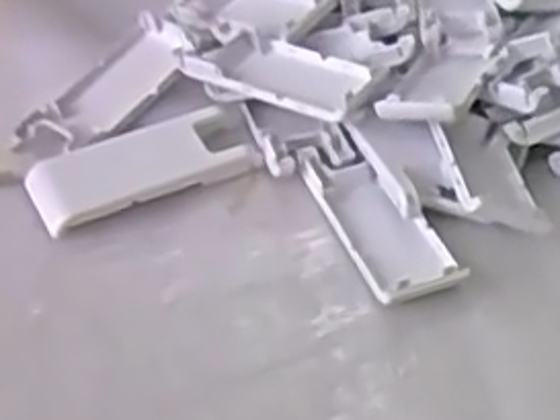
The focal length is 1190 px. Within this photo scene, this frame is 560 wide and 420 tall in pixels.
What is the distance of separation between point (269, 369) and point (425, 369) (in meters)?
0.063

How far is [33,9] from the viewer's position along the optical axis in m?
0.676

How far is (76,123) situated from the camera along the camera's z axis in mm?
572

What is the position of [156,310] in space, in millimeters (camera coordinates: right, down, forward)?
(-51, 42, 500)

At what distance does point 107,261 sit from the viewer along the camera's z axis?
52.4cm

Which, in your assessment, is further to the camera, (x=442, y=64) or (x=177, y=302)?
(x=442, y=64)

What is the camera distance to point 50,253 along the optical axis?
525 millimetres

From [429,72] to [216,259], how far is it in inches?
5.68

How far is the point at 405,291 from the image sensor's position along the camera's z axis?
48.8 cm

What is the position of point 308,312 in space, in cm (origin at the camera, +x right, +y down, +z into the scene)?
(1.2, 4.3, 49.4)

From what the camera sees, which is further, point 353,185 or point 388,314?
point 353,185

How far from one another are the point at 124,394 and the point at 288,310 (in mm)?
75

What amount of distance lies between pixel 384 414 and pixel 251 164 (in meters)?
0.150

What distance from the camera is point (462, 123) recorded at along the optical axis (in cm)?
55.7

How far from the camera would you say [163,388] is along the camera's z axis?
0.472 metres

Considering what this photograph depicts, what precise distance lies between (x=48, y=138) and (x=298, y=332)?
0.534ft

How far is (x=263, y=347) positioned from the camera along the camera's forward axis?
0.481 meters

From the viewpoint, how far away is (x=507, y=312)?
49.3 centimetres

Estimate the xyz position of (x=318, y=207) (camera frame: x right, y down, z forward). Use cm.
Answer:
(1.8, -0.1, 53.0)

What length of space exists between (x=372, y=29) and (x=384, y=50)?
1.9cm

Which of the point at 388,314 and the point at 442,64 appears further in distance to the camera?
the point at 442,64
